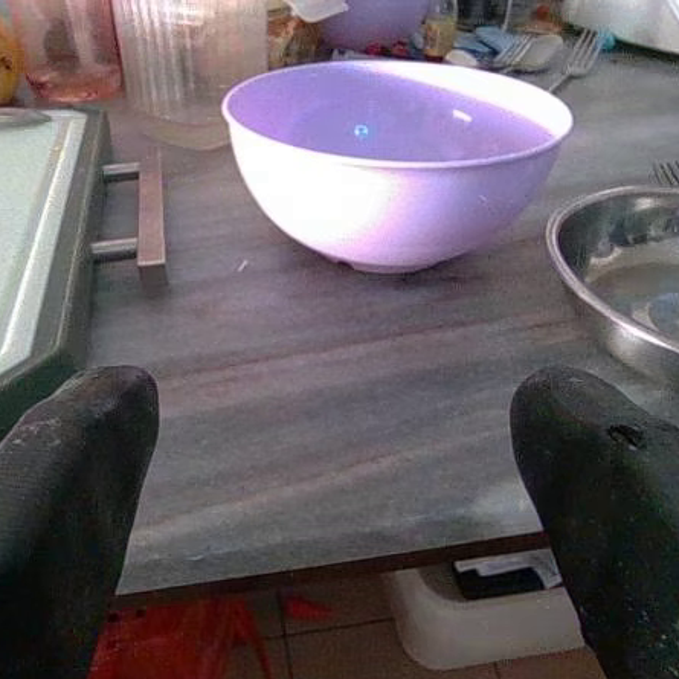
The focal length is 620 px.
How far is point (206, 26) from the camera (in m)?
0.36
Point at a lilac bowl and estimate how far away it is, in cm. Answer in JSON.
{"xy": [392, 167], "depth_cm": 20.7}
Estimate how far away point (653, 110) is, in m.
0.46
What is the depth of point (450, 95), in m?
0.30
